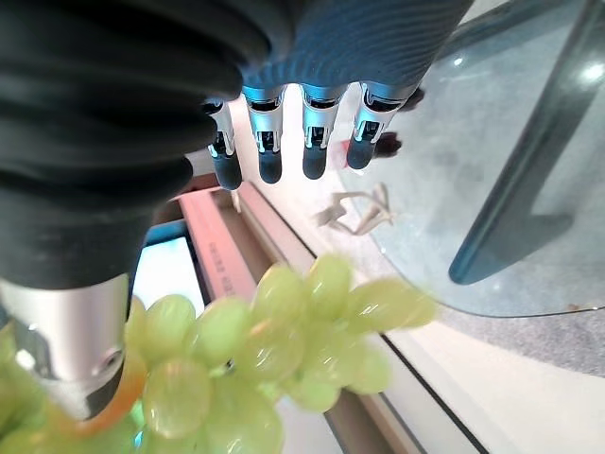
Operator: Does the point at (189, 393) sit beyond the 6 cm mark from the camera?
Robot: Yes
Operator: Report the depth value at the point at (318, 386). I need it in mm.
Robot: 114 mm from the camera.
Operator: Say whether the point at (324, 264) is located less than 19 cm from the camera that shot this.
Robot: Yes
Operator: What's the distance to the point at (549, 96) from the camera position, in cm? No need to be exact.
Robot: It's about 40 cm away.
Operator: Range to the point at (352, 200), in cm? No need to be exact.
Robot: About 76 cm.
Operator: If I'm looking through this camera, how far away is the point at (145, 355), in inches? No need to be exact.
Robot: It's 3 in away.
